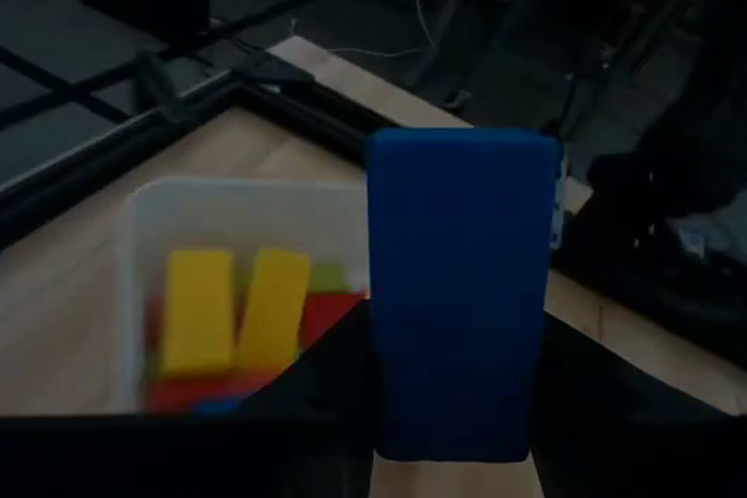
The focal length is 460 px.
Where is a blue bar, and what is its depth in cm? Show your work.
Position in the image: (462, 294)
Edges: (371, 295), (544, 295)
Size in the image = 544 − 371 = 173 px
True size ≈ 3.0 cm
Depth = focal length × true size ÷ size in the image = 460 × 3.0 ÷ 173 = 8.0 cm
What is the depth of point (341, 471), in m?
0.062
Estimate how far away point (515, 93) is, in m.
2.839
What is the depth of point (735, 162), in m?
0.334
